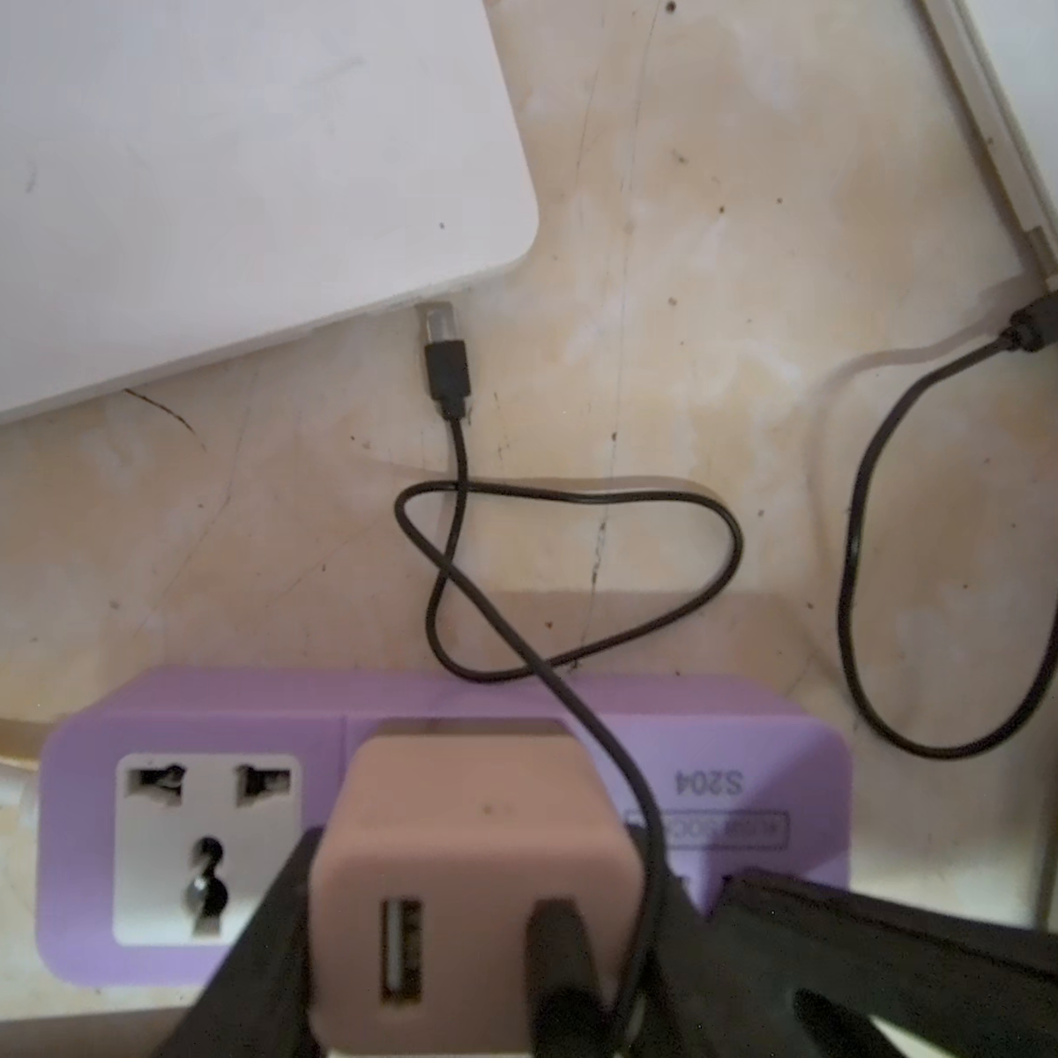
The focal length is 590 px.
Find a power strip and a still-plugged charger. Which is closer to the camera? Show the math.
Power strip: pixel (742, 761), depth: about 11.7 cm
Still-plugged charger: pixel (467, 825), depth: about 7.5 cm
Depths: 7.5 < 11.7
Closer: still-plugged charger
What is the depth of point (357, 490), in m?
0.14
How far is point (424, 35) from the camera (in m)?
0.13
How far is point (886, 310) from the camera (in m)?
0.15
